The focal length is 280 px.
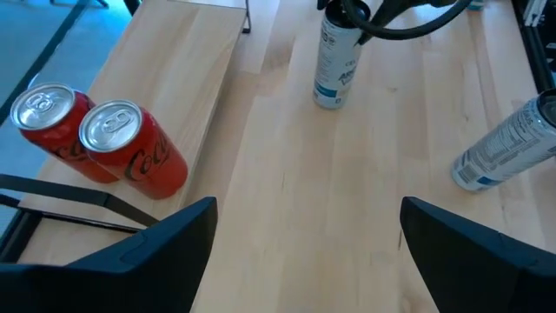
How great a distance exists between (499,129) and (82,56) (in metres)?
2.051

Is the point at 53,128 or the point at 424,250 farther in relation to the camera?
the point at 53,128

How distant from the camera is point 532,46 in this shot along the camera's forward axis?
0.512 meters

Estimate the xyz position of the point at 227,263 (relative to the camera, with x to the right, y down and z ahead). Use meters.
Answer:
(-0.067, 0.132, 0.352)

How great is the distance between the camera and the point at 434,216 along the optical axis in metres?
0.086

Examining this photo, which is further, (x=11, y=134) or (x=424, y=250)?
(x=11, y=134)

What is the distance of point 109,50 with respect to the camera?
1.679 metres

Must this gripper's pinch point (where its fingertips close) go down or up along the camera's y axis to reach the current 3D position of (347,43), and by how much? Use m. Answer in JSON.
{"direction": "up", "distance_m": 0.159}

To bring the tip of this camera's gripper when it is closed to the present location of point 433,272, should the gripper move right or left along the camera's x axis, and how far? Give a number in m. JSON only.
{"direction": "right", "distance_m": 0.037}

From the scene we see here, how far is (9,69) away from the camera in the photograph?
1625 millimetres

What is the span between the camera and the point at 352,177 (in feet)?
1.319

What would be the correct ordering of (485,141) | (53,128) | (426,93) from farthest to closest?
(426,93) → (485,141) → (53,128)

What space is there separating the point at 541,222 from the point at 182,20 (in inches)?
24.61

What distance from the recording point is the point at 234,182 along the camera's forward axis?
0.401m

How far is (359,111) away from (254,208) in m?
0.228

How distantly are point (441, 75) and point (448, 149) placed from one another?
0.491ft

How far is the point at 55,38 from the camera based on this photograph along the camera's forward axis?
1.736 metres

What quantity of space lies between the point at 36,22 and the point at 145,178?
7.470 ft

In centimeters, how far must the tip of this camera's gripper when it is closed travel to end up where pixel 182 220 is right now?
4.7

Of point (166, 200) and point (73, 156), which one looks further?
point (166, 200)

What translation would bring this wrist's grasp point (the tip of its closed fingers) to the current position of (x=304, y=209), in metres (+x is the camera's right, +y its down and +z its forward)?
(0.022, 0.049, 0.273)

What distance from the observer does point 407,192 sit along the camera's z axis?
0.391m

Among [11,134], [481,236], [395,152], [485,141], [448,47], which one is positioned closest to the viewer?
[481,236]

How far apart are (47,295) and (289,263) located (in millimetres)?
335

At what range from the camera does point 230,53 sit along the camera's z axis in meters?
0.452

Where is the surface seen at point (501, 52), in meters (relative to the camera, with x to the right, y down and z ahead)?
(0.405, -0.195, 0.508)

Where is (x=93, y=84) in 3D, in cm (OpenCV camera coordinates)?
(-28.8, -11.4, 42.8)
